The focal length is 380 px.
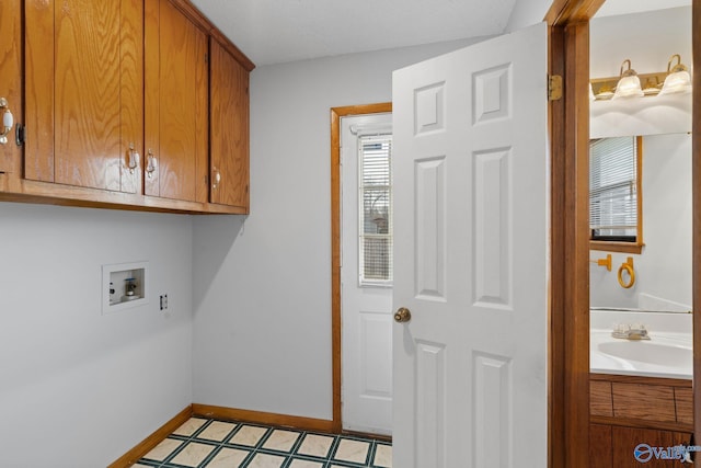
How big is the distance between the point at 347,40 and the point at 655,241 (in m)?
1.87

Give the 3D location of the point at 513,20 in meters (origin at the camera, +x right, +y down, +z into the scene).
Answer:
(0.83, -1.09, 1.94)

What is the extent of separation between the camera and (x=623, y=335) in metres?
1.69

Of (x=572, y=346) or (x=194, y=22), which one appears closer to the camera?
(x=572, y=346)

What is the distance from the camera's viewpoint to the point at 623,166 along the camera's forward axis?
1.78 meters

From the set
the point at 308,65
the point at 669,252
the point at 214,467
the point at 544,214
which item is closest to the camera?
the point at 544,214

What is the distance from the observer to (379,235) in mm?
2373

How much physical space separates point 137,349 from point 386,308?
145 cm

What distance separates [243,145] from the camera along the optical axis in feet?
8.10

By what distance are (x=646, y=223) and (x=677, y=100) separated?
21.9 inches

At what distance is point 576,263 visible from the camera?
4.35 feet

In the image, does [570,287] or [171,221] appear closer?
[570,287]

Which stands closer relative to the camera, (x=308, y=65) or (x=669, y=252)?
(x=669, y=252)

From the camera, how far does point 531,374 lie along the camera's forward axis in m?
1.35

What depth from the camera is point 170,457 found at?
2113 mm

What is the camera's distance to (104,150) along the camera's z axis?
4.67ft

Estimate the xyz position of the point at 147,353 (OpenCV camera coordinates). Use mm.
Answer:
(-1192, 700, 2236)

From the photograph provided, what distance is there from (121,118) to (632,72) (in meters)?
2.22

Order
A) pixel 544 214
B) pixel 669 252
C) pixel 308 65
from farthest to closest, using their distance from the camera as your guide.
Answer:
pixel 308 65, pixel 669 252, pixel 544 214

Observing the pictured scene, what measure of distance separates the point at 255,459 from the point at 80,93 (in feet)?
6.38

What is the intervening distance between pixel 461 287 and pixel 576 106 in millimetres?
759

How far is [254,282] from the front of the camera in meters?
2.53

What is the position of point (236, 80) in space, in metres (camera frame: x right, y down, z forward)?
(-0.71, -0.95, 2.37)
